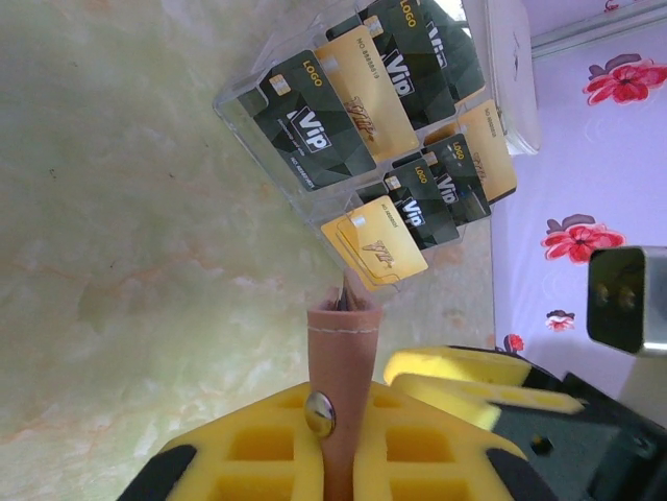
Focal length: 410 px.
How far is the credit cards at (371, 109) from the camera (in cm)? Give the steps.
True size ≈ 8.8 cm
Opposite edges: (337, 26), (392, 158)
Size in pixels = √((392 - 337)² + (158 - 26)²) = 143 px
Distance from the camera = focal length × true size / size in pixels = 410 × 8.8 / 143 = 25.2 cm
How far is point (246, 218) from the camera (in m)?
0.24
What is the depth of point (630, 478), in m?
0.13
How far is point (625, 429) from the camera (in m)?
0.12
